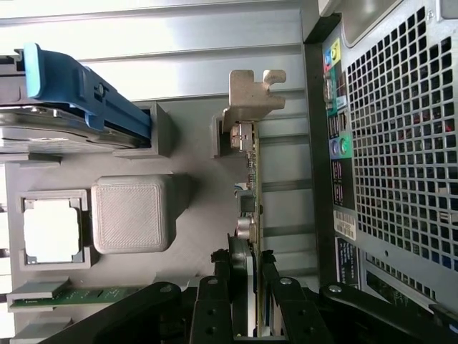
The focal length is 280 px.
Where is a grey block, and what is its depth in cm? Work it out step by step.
Location: (132, 211)
Edges: (139, 174), (142, 252)
Size in the image = √((142 − 139)² + (252 − 174)²) = 78 px
Actual size ≈ 2.8 cm
Distance from the camera = focal length × actual size ÷ size in the image = 280 × 2.8 ÷ 78 = 10.1 cm
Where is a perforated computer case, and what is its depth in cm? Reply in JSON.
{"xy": [401, 143], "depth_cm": 14.2}
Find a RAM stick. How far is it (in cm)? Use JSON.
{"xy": [79, 295], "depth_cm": 22.6}
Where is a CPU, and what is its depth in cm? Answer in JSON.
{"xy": [50, 229], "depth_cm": 22.6}
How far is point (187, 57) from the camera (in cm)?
24.6
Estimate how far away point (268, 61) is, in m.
0.25
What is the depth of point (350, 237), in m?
0.21
